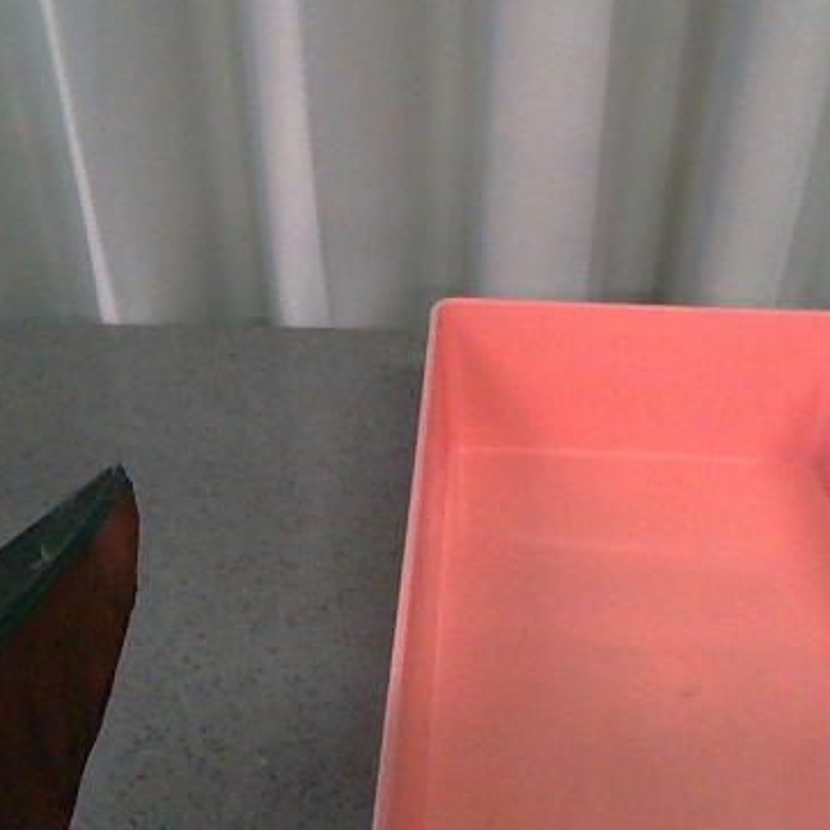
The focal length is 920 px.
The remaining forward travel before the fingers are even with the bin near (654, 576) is 10.1in.
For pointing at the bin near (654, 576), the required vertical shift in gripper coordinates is down.
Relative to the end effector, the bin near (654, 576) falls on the right.
